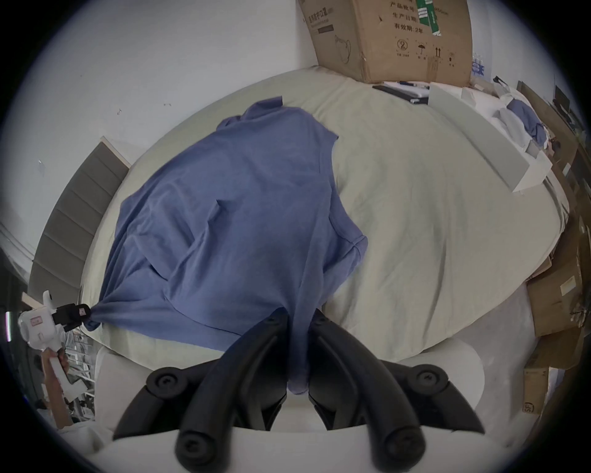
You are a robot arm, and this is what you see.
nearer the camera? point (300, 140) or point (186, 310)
point (186, 310)
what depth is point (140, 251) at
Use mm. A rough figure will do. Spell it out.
two hundred nineteen millimetres
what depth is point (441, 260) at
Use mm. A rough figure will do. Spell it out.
one hundred thirty-three millimetres
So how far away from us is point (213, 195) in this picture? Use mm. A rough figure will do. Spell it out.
two hundred forty-eight millimetres
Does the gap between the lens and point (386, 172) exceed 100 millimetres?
yes
